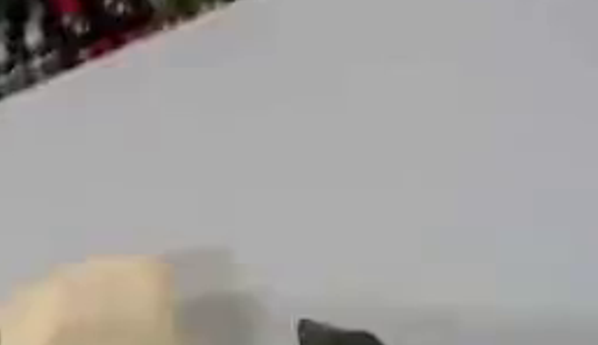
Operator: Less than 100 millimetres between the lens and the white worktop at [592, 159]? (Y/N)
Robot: N
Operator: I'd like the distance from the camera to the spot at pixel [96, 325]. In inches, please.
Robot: Roughly 10.8 inches
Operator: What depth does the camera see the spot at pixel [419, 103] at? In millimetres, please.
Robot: Roughly 341 millimetres
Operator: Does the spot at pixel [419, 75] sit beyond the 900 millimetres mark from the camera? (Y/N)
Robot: N
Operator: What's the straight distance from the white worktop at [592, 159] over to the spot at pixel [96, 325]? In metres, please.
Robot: Roughly 0.181 metres
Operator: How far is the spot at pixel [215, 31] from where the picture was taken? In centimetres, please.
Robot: Roughly 46.7 centimetres
